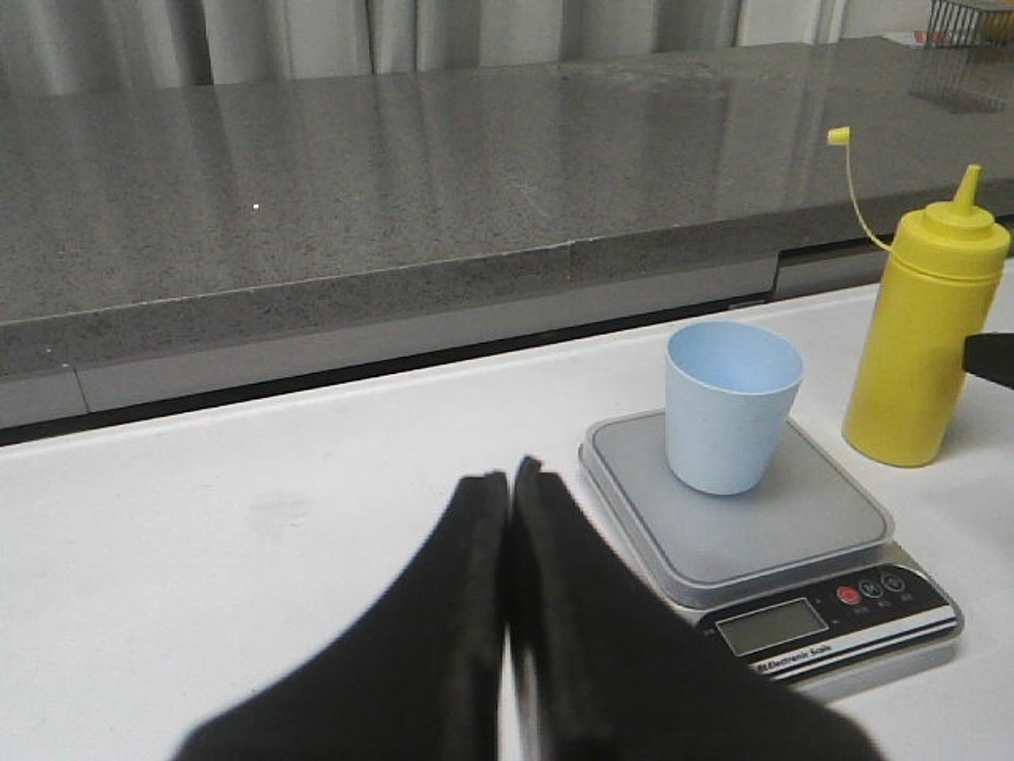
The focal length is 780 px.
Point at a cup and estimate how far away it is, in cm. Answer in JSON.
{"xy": [734, 373], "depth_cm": 46.7}
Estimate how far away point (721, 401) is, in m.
0.41
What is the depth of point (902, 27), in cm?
135.5
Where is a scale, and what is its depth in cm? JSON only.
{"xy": [789, 571], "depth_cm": 41.7}
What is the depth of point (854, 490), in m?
0.46
